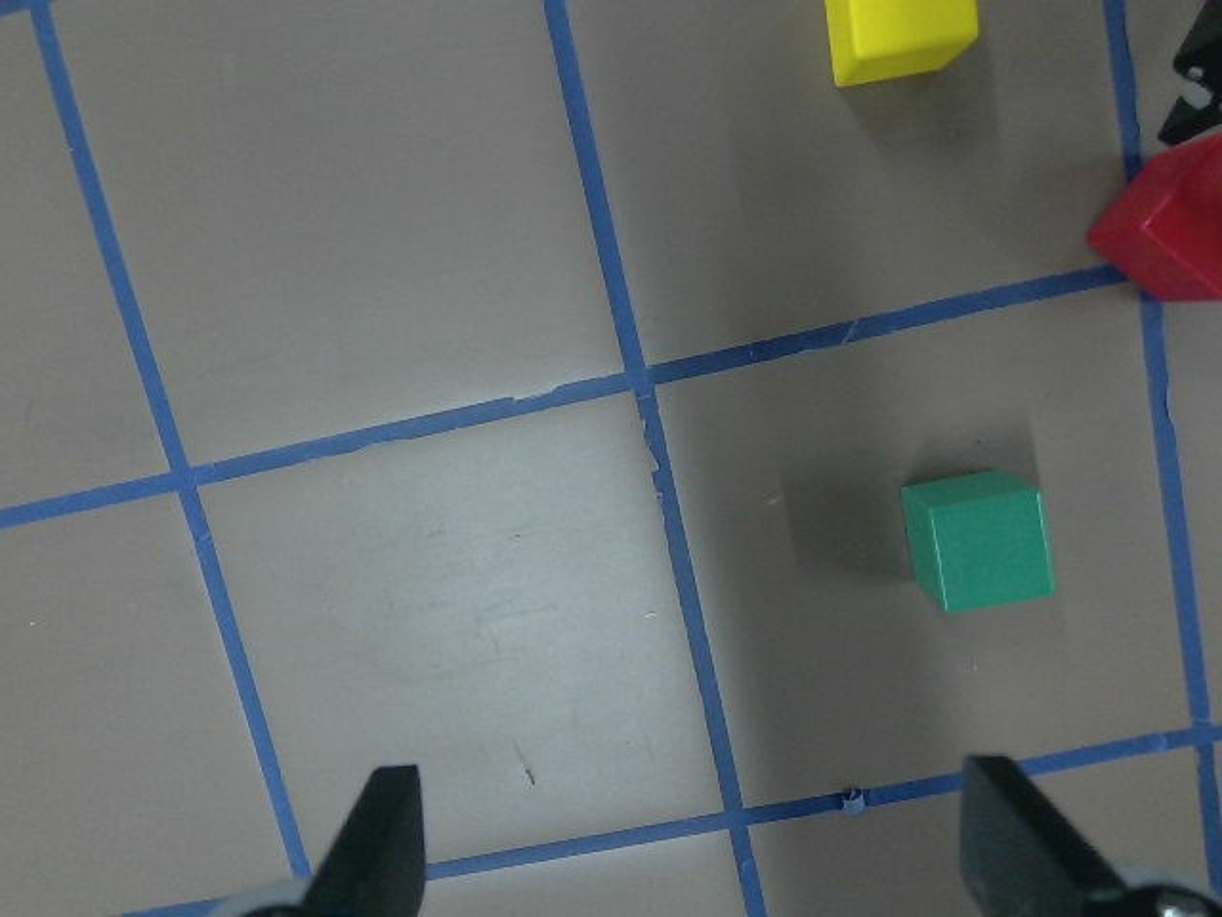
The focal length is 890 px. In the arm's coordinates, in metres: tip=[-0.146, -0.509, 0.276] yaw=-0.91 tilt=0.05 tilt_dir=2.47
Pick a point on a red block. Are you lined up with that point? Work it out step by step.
Red block: pixel (1159, 234)
Spot straight below the gripper: (673, 505)
Gap right in the image ≈ 0.200 m
Gap up in the image ≈ 0.120 m
Image right, in the arm's axes = (cos(yaw), sin(yaw)) = (cos(-0.91), sin(-0.91)) = (0.614, -0.790)
Image up, in the arm's axes = (-sin(yaw), cos(yaw)) = (0.790, 0.614)
Move = gap right × image right + gap up × image up = 0.200 × (0.614, -0.790) + 0.120 × (0.790, 0.614) = (0.218, -0.084) m
Target = tip + move = (-0.146, -0.509) + (0.218, -0.084) = (0.072, -0.593) m
Length of the move = √(0.218² + (-0.084)²) = 0.234 m
Lined up (within 0.02 m)? 0.234 ≥ 0.02, so no
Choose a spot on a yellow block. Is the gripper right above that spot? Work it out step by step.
Yellow block: pixel (884, 39)
Spot straight below the gripper: (673, 505)
Gap right in the image ≈ 0.086 m
Gap up in the image ≈ 0.198 m
Image right, in the arm's axes = (cos(yaw), sin(yaw)) = (cos(-0.91), sin(-0.91)) = (0.614, -0.790)
Image up, in the arm's axes = (-sin(yaw), cos(yaw)) = (0.790, 0.614)
Move = gap right × image right + gap up × image up = 0.086 × (0.614, -0.790) + 0.198 × (0.790, 0.614) = (0.209, 0.054) m
Target = tip + move = (-0.146, -0.509) + (0.209, 0.054) = (0.063, -0.455) m
Length of the move = √(0.209² + 0.054²) = 0.216 m
Lined up (within 0.02 m)? 0.216 ≥ 0.02, so no
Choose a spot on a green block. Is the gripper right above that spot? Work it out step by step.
Green block: pixel (978, 530)
Spot straight below the gripper: (673, 505)
Gap right in the image ≈ 0.132 m
Gap up in the image ≈ -0.004 m
Image right, in the arm's axes = (cos(yaw), sin(yaw)) = (cos(-0.91), sin(-0.91)) = (0.614, -0.790)
Image up, in the arm's axes = (-sin(yaw), cos(yaw)) = (0.790, 0.614)
Move = gap right × image right + gap up × image up = 0.132 × (0.614, -0.790) + (-0.004) × (0.790, 0.614) = (0.078, -0.107) m
Target = tip + move = (-0.146, -0.509) + (0.078, -0.107) = (-0.068, -0.616) m
Length of the move = √(0.078² + (-0.107)²) = 0.132 m
Lined up (within 0.02 m)? 0.132 ≥ 0.02, so no
